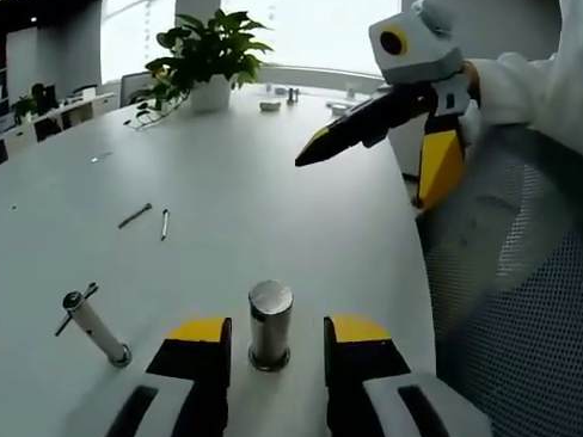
[INFO] the spot at (458, 346) camera distance: 16.1 cm
[INFO] farther from lens, the spot at (288, 375) or the white worktop at (232, 185): The white worktop at (232, 185)
[INFO] the spot at (195, 97) camera depth: 69.9 cm
[INFO] the spot at (341, 300) camera distance: 18.6 cm
[INFO] the spot at (204, 142) distance from viewpoint: 47.3 cm
[INFO] more remote of the spot at (404, 350) and the spot at (319, 158): The spot at (319, 158)
